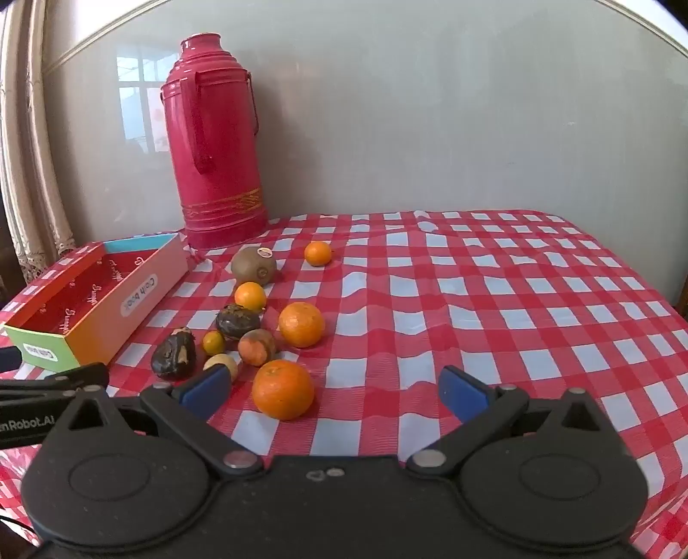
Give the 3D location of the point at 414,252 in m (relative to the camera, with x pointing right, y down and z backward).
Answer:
(0.108, -0.055, -0.430)

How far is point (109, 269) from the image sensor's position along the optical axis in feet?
1.48

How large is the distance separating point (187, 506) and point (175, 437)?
1.02 inches

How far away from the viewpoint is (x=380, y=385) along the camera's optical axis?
23.4 centimetres

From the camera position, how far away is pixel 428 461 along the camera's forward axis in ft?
0.18

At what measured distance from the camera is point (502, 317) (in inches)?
11.37

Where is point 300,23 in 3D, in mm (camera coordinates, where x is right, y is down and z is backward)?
(-66, -502, -438)

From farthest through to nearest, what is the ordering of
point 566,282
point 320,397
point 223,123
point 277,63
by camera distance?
point 277,63, point 223,123, point 566,282, point 320,397

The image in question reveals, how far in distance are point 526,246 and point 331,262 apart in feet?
0.98

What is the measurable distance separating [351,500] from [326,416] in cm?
17.7

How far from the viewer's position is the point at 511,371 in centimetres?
22.7

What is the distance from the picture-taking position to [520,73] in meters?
0.43

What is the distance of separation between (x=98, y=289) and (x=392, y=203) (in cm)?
55.7

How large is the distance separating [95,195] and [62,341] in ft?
2.15

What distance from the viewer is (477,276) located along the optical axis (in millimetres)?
361

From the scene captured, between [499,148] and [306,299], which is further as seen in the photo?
[499,148]

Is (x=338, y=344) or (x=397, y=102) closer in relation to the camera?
(x=338, y=344)

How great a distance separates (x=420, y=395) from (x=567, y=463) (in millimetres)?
176

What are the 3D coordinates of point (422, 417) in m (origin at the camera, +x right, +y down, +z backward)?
(0.059, 0.085, -0.200)

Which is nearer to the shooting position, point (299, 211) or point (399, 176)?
point (399, 176)

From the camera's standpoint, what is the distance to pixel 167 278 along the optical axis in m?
0.39

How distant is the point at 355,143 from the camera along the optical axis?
554 millimetres

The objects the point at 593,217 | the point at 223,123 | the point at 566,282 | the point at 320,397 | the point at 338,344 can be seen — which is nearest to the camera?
the point at 320,397
